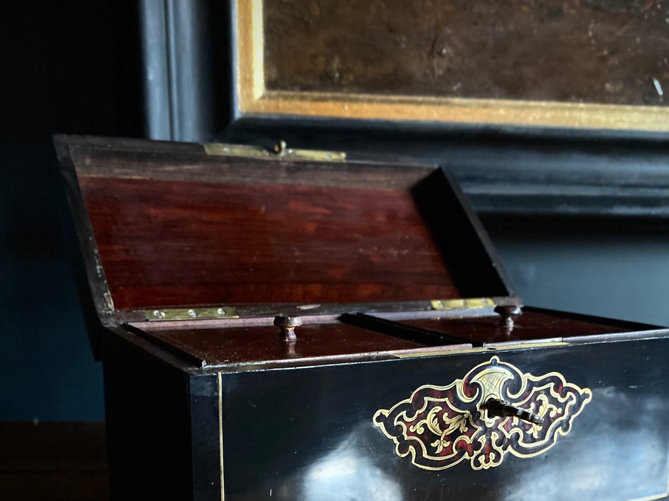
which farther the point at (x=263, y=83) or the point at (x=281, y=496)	point at (x=263, y=83)
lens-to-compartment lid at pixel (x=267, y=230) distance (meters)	0.579
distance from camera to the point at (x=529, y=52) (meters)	0.663
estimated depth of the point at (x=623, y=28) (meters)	0.673
